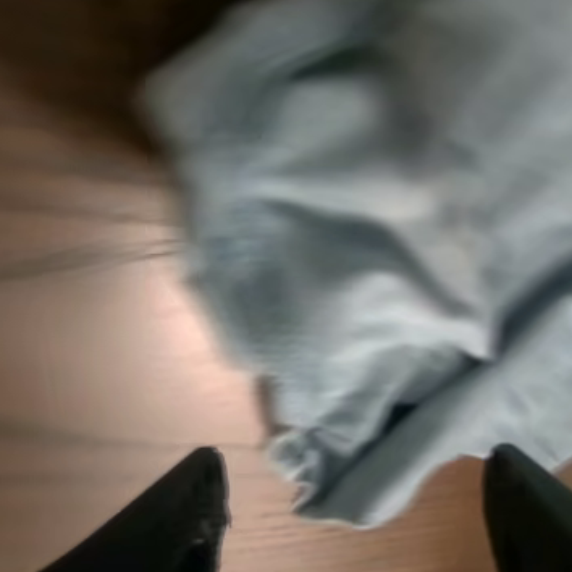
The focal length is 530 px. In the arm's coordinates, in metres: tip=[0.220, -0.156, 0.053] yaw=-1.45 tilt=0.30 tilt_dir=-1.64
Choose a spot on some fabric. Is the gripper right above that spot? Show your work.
Fabric: at (525, 188)
Spot straight below the gripper: (293, 310)
Error right in the image ≈ 0.071 m
Error up in the image ≈ 0.027 m
Image right, in the arm's axes = (cos(yaw), sin(yaw)) = (cos(-1.45), sin(-1.45)) = (0.121, -0.993)
Image up, in the arm's axes = (-sin(yaw), cos(yaw)) = (0.993, 0.121)
Move = error right · image right + error up · image up = 0.071 · (0.121, -0.993) + 0.027 · (0.993, 0.121) = (0.035, -0.067) m
Target = tip + move = (0.220, -0.156) + (0.035, -0.067) = (0.255, -0.223) m
Length of the move = √(0.035² + (-0.067)²) = 0.076 m
Lined up (within 0.02 m)? 0.076 ≥ 0.02, so no
